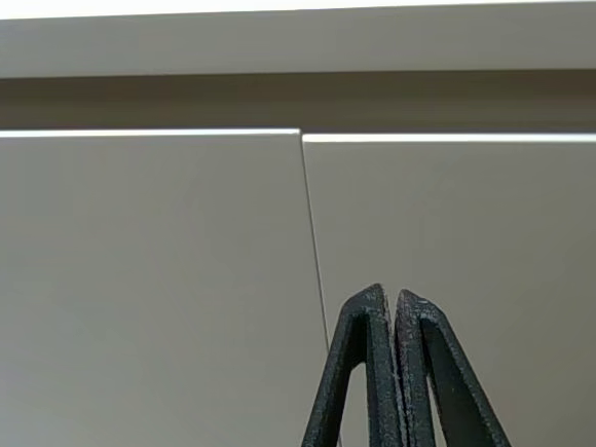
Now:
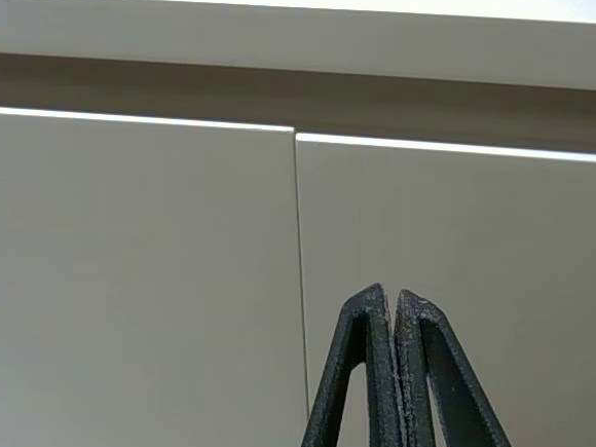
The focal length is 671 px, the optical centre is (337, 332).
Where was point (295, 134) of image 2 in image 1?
[301, 135]
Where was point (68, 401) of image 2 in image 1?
[100, 412]
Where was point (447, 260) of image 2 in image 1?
[460, 250]
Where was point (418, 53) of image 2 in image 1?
[416, 46]
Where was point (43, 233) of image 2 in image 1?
[64, 251]
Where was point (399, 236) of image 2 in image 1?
[410, 230]
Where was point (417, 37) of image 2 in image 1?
[414, 30]
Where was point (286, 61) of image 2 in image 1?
[285, 64]
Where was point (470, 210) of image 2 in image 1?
[479, 198]
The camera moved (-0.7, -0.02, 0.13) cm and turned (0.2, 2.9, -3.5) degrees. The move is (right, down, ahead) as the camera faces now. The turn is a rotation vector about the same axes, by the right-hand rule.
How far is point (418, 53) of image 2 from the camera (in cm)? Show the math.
Same point in image 1: (416, 46)
Lens distortion: small
Corrected for the turn = (416, 46) rotated by (-0.2, -2.9, 3.5) degrees = (399, 55)
Shift in x = 399 - 418 = -19 px
Pixels from centre = 399 - 337 = 62 px
Depth = (focal length · move right - pixels from centre · move ahead) / shift = (671 · (-0.7) - 62 · 0.13) / (-19) = (-469.7 - 8.06) / (-19) = -477.76 / (-19) = 25.1 cm
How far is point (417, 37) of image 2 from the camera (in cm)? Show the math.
Same point in image 1: (414, 30)
Lens distortion: small
Corrected for the turn = (414, 30) rotated by (-0.2, -2.9, 3.5) degrees = (398, 39)
Shift in x = 398 - 417 = -19 px
Pixels from centre = 398 - 337 = 61 px
Depth = (focal length · move right - pixels from centre · move ahead) / shift = (671 · (-0.7) - 61 · 0.13) / (-19) = (-469.7 - 7.93) / (-19) = -477.63 / (-19) = 25.1 cm
